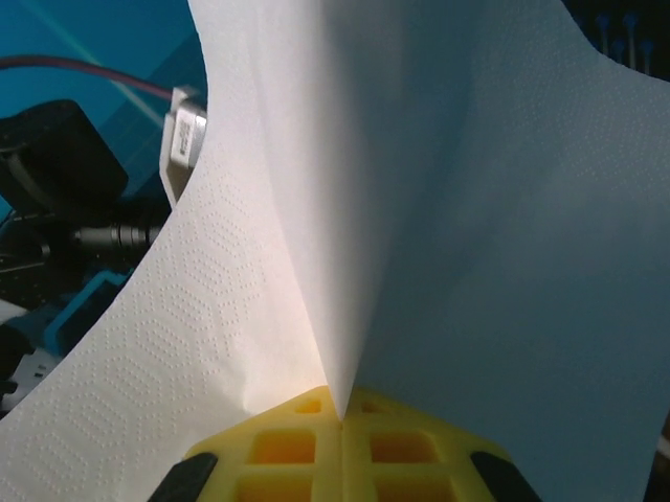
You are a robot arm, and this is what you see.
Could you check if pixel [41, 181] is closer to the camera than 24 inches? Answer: Yes
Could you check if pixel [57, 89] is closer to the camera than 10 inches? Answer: No
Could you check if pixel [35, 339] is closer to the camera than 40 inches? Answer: Yes
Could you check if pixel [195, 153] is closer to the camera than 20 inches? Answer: Yes
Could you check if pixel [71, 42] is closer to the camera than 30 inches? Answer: Yes
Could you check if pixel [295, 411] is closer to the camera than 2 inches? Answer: No
